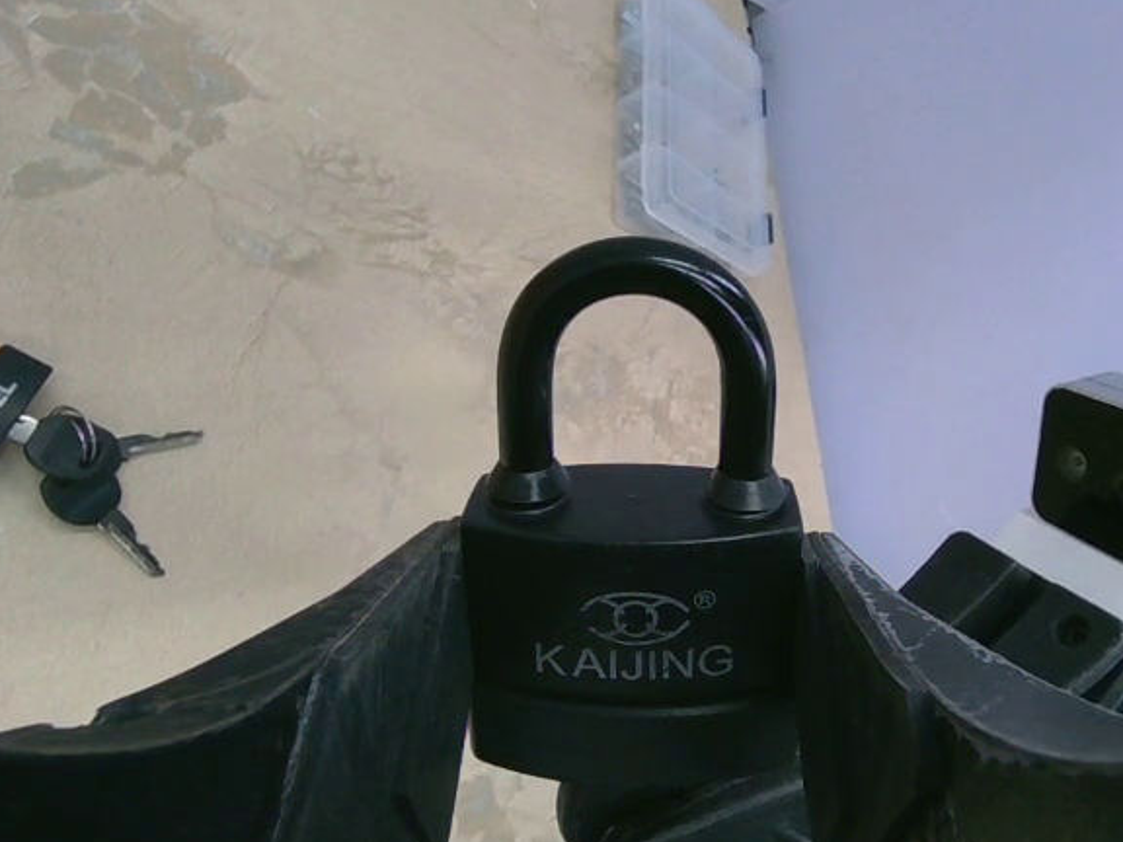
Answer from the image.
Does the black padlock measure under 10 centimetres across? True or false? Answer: true
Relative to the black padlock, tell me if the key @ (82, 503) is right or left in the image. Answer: left
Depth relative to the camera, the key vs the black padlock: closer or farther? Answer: farther
